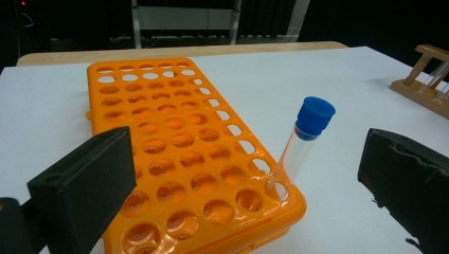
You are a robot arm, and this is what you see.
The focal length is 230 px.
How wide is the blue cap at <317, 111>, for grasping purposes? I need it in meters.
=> 0.014 m
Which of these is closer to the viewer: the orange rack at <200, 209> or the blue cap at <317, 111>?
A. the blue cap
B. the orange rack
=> A. the blue cap
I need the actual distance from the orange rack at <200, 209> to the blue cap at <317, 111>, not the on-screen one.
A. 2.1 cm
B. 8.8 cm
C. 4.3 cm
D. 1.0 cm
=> B. 8.8 cm
